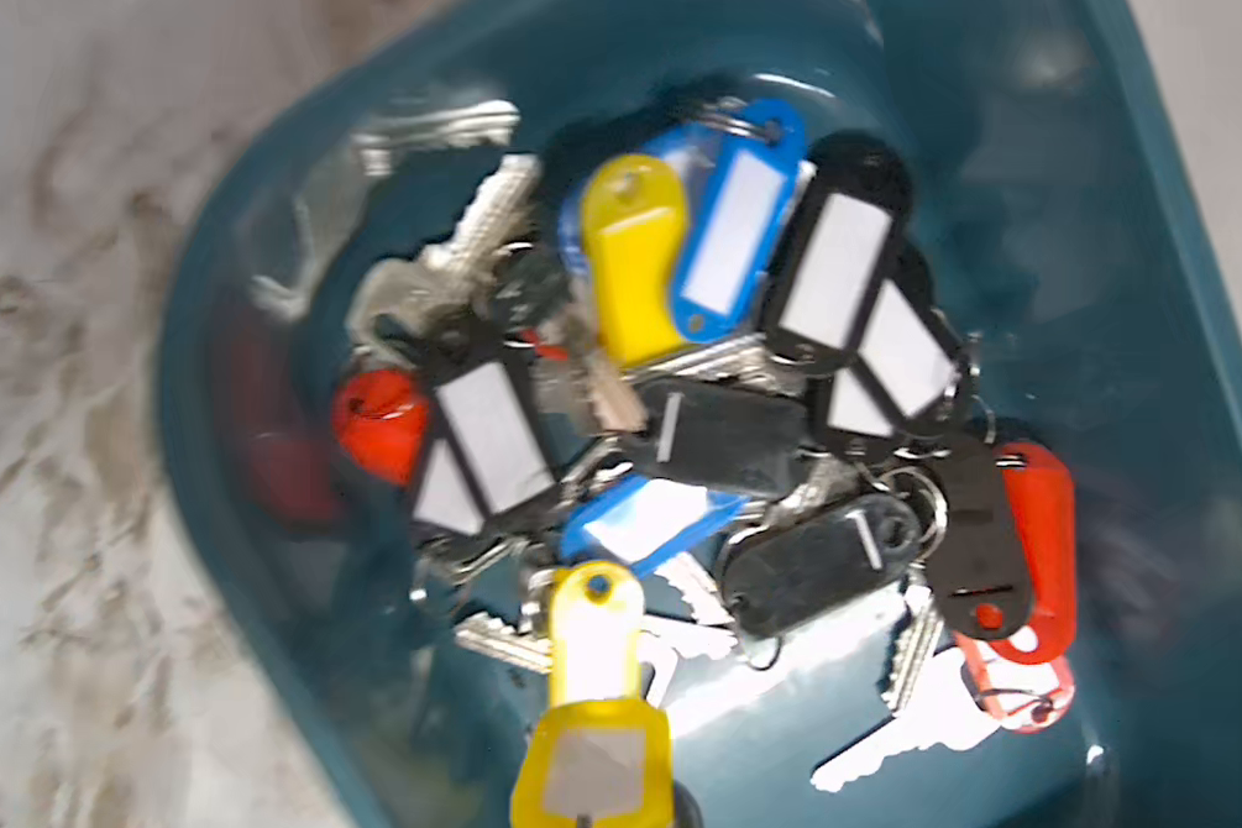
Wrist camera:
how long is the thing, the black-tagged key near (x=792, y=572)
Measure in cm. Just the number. 4.9
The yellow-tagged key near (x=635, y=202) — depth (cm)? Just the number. 16.8
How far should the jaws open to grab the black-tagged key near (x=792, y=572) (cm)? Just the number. 2.1
